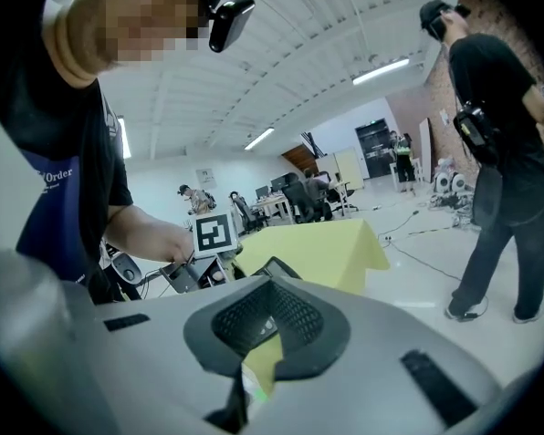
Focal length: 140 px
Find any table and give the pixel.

(314, 246)

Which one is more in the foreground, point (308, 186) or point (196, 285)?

point (196, 285)

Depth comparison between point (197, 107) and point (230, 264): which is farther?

point (197, 107)

